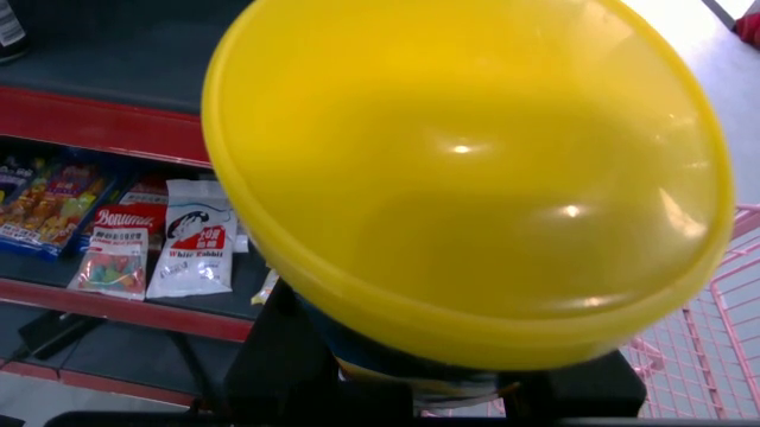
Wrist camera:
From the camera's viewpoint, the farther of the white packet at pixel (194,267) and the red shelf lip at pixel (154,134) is the white packet.
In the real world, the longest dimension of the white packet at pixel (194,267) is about 205 millimetres.
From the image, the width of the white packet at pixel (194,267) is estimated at 112 millimetres.
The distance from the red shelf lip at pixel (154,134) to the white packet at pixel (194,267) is 394 millimetres.
